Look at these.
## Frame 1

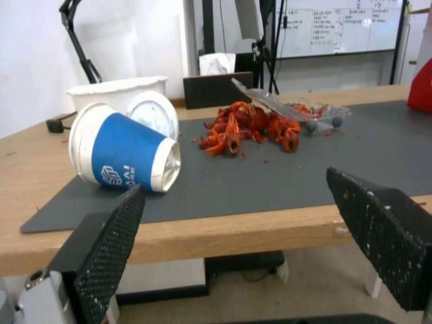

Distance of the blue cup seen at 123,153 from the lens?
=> It's roughly 10.8 inches from the lens.
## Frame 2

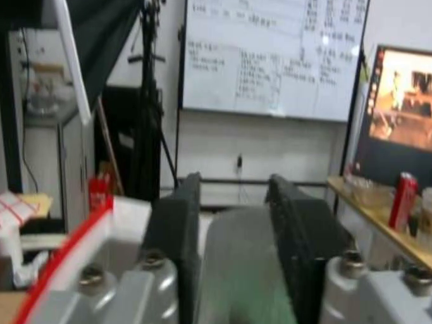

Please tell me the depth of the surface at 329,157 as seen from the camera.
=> The camera is 116.1 inches from the surface at 329,157.
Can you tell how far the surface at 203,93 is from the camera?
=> It's roughly 92.4 inches from the lens.
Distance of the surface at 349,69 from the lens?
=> Around 100.6 inches.
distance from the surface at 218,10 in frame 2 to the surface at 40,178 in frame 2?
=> Close to 57.1 inches.
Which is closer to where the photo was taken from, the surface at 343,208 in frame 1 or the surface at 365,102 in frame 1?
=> The surface at 343,208 in frame 1 is closer.
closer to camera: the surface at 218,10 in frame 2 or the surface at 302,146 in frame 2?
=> The surface at 218,10 in frame 2 is in front.
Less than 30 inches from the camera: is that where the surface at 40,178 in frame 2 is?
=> No.
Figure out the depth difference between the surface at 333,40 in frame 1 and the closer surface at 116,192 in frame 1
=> Roughly 84.0 inches.
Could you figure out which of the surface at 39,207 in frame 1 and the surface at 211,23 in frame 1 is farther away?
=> That would be the surface at 211,23 in frame 1.
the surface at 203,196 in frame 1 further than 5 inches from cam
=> Yes.
